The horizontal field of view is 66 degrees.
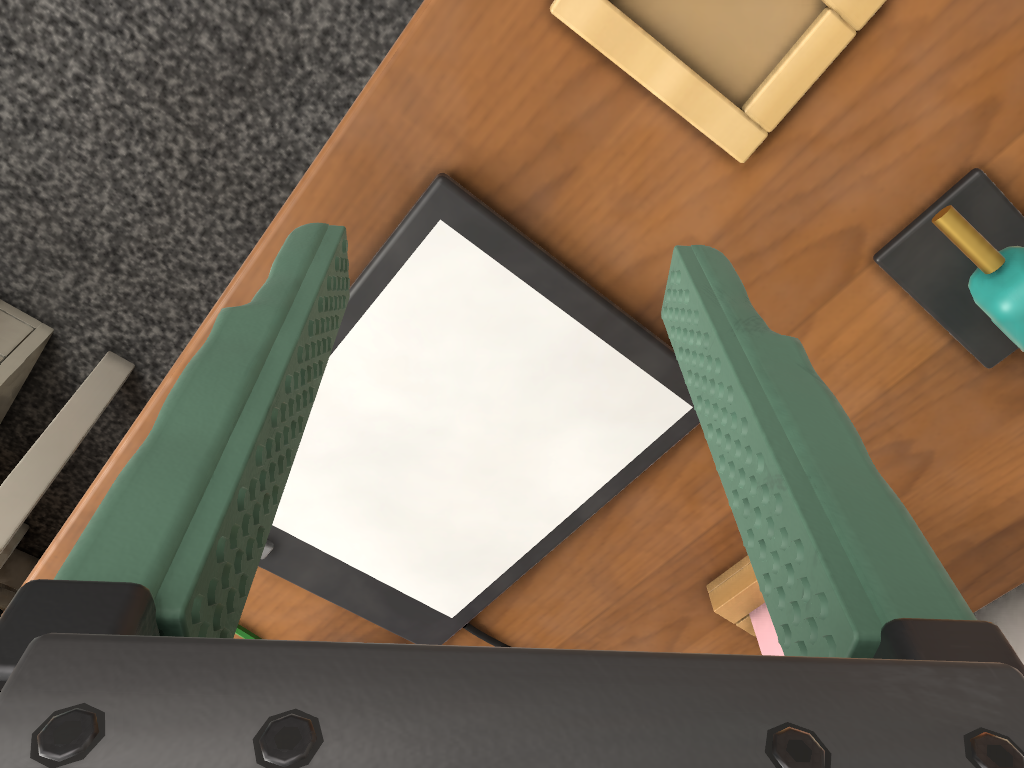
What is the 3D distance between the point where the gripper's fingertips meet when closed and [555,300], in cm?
29.1

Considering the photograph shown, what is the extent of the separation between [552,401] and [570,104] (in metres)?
0.180

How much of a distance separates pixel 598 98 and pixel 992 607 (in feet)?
1.777

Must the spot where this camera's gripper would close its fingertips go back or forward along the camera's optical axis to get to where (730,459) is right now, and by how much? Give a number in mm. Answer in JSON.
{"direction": "back", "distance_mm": 45}

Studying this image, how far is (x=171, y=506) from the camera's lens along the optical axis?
0.088 metres

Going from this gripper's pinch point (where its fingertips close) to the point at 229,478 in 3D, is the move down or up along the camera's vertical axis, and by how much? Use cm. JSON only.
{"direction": "down", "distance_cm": 3.5}

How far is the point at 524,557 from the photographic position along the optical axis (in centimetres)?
57.1

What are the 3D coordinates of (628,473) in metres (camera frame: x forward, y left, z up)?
(0.529, -0.079, -0.060)

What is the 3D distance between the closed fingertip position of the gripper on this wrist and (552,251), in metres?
0.291

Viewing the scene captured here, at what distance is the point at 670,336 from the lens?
0.160 m

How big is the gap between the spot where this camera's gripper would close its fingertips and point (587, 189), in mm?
281

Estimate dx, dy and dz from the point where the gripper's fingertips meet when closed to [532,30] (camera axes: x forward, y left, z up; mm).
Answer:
(220, -11, 151)

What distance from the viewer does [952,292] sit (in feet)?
1.516

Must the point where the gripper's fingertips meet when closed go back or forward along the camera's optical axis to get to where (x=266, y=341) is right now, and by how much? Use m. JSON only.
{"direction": "back", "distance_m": 0.048}

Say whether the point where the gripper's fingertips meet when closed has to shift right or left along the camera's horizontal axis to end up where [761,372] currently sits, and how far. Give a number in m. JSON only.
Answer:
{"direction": "right", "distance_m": 0.039}

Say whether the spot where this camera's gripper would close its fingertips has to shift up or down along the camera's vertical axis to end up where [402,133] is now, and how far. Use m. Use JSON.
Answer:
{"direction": "up", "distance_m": 0.108}

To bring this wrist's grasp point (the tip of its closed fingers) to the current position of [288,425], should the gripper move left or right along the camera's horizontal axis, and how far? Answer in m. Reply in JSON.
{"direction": "left", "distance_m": 0.033}

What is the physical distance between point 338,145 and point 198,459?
353mm

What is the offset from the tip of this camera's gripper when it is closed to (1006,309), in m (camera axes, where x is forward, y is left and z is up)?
(0.174, -0.216, 0.008)

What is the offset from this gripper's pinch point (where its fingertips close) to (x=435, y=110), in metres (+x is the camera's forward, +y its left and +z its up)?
(0.241, 0.039, 0.118)
